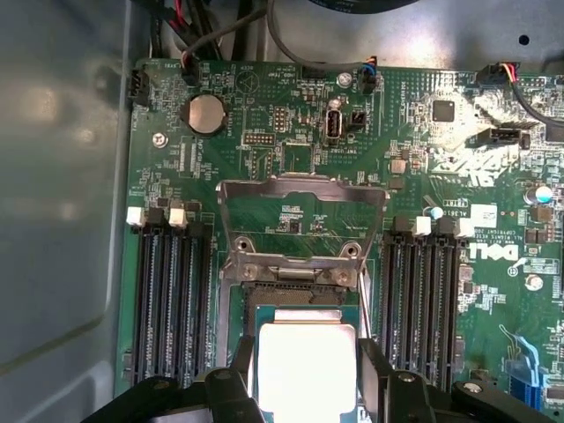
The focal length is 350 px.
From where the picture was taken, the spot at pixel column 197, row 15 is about 187 millimeters away.
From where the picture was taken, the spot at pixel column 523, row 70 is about 192 millimeters away.
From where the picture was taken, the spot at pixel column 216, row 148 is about 182 millimeters away.
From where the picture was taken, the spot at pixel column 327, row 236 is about 179 millimeters away.
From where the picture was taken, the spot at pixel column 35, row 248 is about 123 millimeters away.
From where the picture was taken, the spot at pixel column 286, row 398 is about 123 millimeters away.
